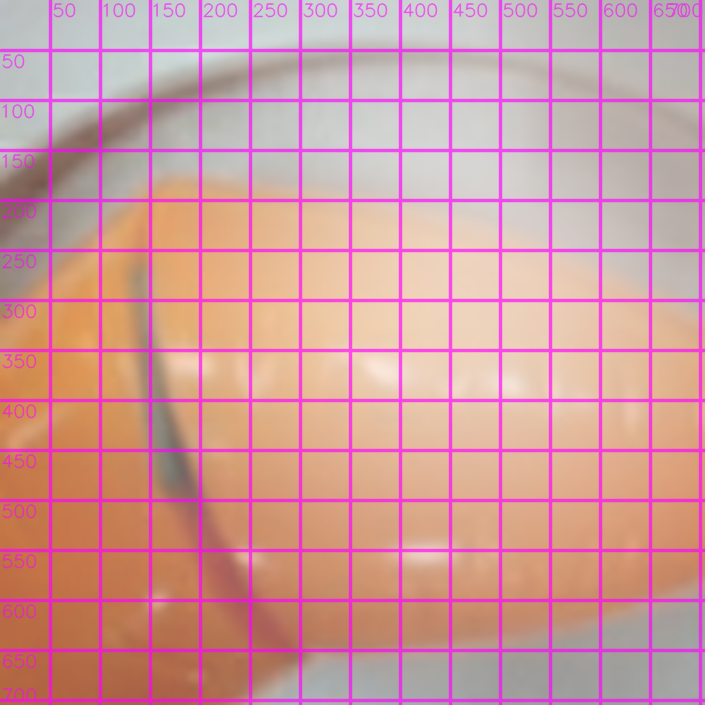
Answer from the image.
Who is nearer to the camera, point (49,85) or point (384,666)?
point (49,85)
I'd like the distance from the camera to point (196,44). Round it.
about 7 cm
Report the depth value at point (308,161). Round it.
about 8 cm
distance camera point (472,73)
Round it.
about 8 cm
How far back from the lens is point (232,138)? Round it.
about 8 cm
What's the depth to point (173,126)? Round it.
about 8 cm
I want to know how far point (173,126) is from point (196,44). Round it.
about 1 cm
